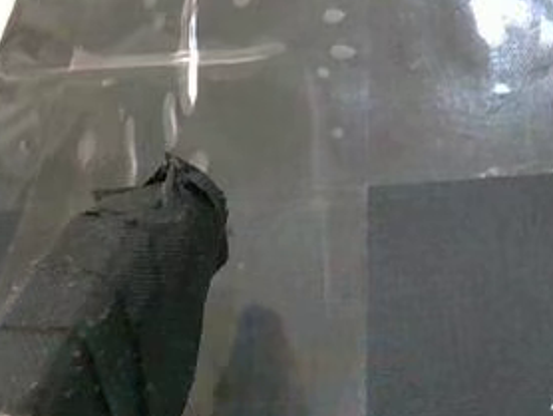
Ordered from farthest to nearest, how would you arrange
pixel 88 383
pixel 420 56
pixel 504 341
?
pixel 420 56 > pixel 504 341 > pixel 88 383

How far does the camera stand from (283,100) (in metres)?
0.16

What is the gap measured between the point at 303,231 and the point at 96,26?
0.07 meters

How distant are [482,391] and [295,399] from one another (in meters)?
0.03

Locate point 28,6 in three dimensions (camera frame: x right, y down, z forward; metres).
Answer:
(-0.054, -0.045, 0.187)

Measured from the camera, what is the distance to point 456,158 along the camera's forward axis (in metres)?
0.14

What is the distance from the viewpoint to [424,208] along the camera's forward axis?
13.8cm

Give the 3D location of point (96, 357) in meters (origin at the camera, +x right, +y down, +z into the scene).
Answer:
(-0.014, 0.012, 0.072)

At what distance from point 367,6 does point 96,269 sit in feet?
0.34

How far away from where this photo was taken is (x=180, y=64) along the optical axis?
0.17m

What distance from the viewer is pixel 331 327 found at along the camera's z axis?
13.2 cm

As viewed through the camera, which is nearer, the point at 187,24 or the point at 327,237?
the point at 327,237

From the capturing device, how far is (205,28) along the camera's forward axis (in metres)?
0.17

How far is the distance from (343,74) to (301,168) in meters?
0.02

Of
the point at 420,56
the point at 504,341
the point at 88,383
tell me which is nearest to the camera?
the point at 88,383

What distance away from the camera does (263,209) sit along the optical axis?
145 millimetres

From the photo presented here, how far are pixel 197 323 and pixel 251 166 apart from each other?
57mm

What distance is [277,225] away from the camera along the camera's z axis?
14.3cm

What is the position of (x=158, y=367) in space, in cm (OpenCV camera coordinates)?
(-1.1, 1.5, 8.5)

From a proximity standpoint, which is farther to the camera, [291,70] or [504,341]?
[291,70]

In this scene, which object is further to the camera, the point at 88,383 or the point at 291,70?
the point at 291,70

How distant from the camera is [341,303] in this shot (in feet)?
0.44
